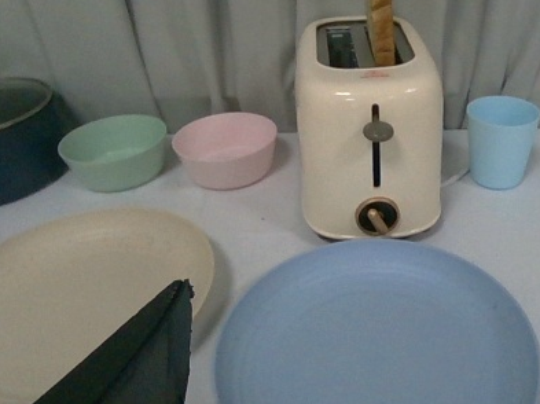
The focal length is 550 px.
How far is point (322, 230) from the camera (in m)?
0.507
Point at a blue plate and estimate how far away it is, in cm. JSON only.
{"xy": [378, 362], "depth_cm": 39.8}
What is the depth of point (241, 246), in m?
0.524
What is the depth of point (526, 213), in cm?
55.9
